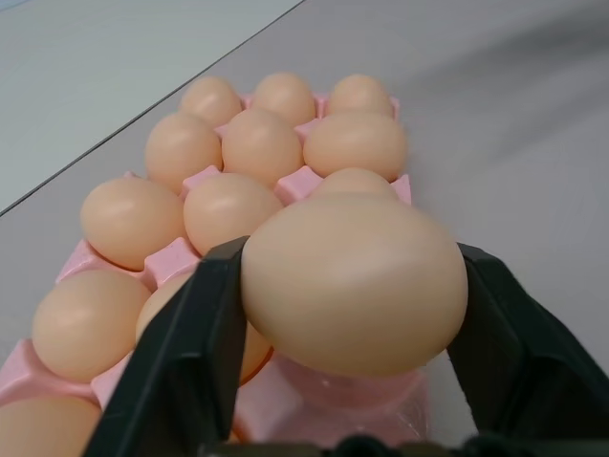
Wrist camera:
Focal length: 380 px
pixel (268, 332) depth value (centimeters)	7.7
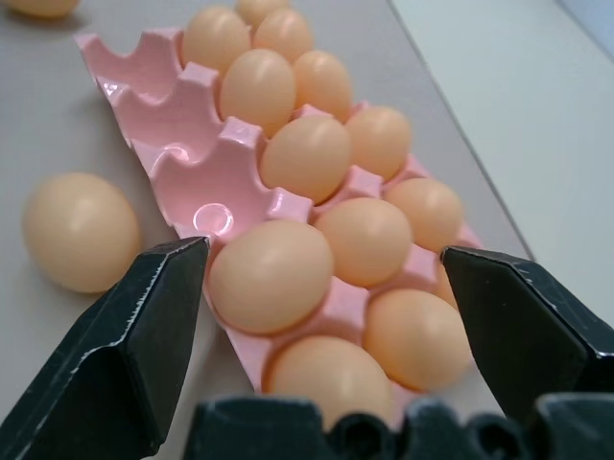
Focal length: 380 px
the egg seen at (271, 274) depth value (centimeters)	13.0
